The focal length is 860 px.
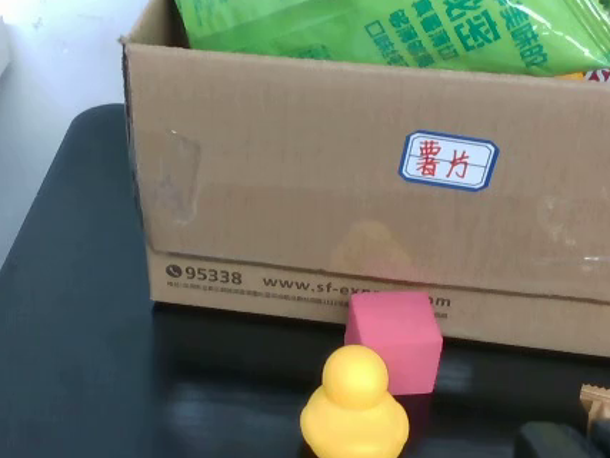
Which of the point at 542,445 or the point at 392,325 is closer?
the point at 542,445

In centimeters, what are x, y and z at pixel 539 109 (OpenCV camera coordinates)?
(9.6, -4.9, 36.8)

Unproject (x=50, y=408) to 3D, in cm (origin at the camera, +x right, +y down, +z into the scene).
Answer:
(-12.3, 8.7, 40.8)

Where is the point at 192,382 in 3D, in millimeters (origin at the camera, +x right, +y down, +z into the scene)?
(-57, 77, 428)

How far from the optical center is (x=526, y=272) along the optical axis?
1.389 ft

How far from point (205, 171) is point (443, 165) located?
11.0 cm

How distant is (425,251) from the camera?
42.3 cm

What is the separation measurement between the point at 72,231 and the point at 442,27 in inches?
10.43

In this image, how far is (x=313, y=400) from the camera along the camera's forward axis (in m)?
0.402

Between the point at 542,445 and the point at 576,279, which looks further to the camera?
the point at 576,279

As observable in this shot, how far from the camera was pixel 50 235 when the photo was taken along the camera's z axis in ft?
1.710

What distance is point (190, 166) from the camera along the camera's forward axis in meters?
0.406

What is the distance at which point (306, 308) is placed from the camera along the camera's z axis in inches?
18.05

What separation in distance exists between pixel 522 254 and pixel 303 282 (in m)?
0.108

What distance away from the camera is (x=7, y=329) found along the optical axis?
0.451m

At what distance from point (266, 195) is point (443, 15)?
4.43 inches

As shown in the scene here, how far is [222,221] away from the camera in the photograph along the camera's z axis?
42.6 centimetres

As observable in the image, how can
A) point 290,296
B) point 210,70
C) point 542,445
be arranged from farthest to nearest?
point 290,296 → point 210,70 → point 542,445

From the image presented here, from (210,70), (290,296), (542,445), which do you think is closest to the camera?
(542,445)

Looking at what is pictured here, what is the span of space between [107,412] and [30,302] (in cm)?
9.7

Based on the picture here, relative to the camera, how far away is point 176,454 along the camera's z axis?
0.391m

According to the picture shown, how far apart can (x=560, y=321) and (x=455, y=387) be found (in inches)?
2.43

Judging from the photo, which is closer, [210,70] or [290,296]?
[210,70]
